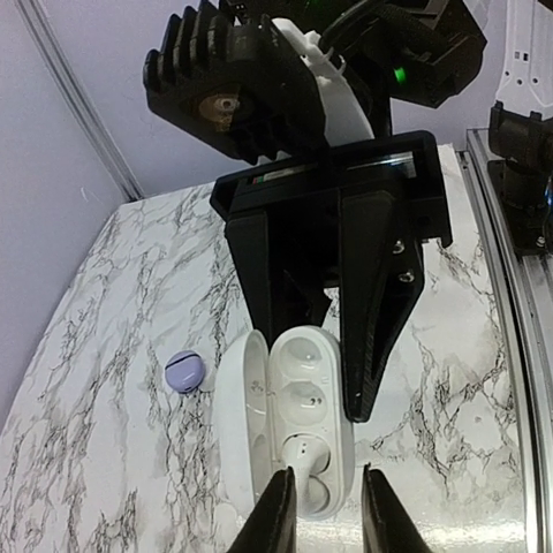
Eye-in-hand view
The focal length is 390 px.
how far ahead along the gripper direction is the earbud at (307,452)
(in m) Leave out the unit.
0.017
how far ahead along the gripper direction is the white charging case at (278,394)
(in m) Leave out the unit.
0.034
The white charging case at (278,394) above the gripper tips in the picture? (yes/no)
yes
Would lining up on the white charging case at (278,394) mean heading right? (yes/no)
no
